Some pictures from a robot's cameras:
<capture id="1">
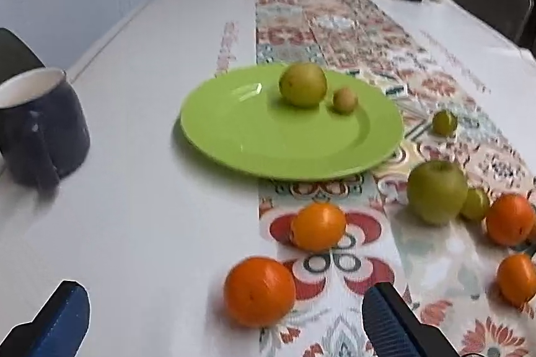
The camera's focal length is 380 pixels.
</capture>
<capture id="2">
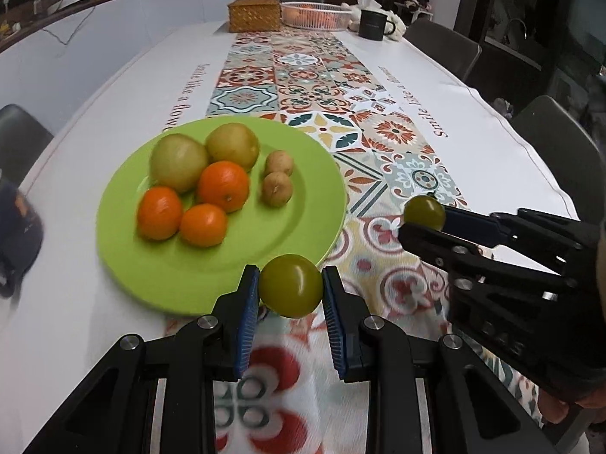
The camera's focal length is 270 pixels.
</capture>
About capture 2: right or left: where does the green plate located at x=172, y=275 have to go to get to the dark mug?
right
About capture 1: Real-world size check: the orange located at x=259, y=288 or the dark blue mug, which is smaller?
the orange
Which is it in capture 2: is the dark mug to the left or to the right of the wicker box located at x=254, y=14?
right
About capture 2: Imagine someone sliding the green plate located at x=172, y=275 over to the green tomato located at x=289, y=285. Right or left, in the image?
right
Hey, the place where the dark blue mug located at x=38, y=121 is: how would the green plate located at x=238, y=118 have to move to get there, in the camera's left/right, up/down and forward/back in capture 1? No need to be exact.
left 0.17 meters, down 0.01 meters, back 0.10 meters
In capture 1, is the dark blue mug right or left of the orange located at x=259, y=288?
left
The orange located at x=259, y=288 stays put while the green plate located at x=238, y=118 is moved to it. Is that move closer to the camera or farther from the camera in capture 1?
closer
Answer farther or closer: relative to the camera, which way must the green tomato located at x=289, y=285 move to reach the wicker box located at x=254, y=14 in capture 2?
farther
